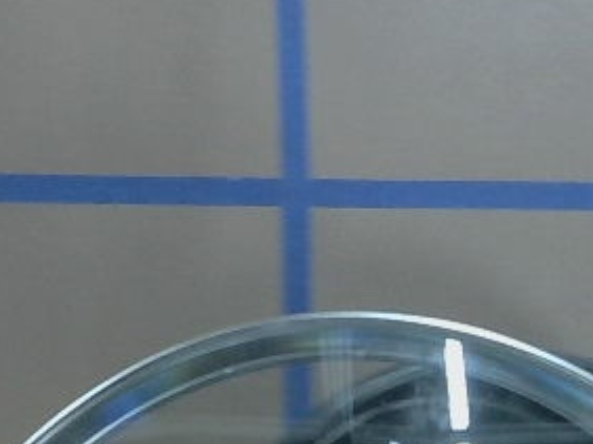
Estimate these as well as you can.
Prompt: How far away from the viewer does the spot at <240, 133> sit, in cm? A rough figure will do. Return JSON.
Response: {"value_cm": 35}

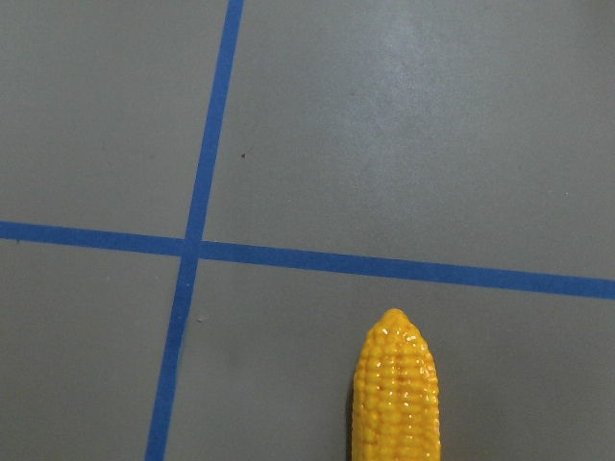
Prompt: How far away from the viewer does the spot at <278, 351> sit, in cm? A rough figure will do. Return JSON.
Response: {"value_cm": 23}

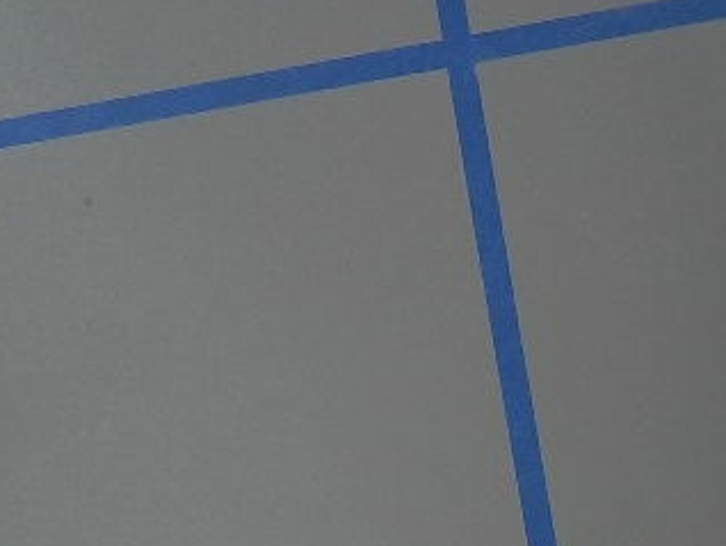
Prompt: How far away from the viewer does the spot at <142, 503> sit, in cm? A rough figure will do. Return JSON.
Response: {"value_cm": 38}

